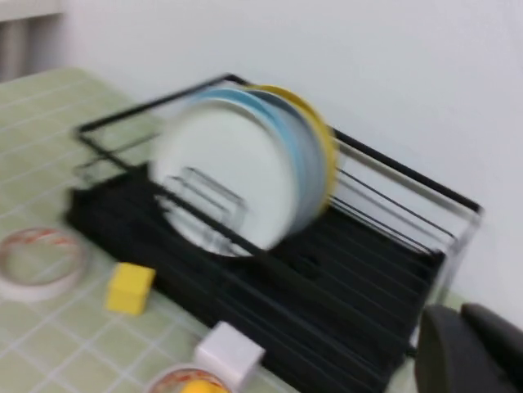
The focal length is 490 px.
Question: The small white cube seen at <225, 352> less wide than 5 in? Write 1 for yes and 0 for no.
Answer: 1

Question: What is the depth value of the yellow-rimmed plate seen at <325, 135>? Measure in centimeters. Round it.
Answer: Somewhere near 60 cm.

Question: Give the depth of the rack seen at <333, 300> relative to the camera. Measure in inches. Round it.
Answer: Estimated at 17 in.

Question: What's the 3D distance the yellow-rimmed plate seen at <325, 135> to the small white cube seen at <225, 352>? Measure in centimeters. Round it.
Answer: Roughly 28 cm in a straight line.

